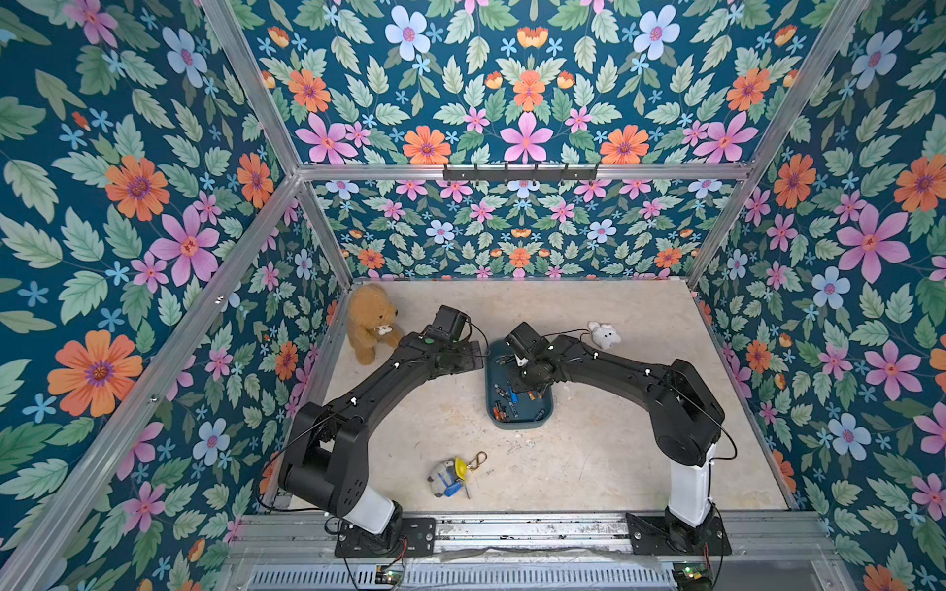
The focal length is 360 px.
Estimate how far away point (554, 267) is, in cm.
123.8
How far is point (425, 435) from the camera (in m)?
0.90
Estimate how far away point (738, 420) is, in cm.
90.9
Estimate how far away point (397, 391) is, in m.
0.66
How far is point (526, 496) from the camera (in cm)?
80.9
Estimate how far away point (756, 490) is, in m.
0.81
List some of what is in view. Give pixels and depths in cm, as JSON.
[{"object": "keychain toy with yellow cap", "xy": [447, 477], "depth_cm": 79.1}]
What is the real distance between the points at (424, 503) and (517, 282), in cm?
72.2
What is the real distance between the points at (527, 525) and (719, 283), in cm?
90.3
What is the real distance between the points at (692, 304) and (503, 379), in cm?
68.3
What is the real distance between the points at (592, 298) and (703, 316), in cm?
36.9
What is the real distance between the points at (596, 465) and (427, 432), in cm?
41.9
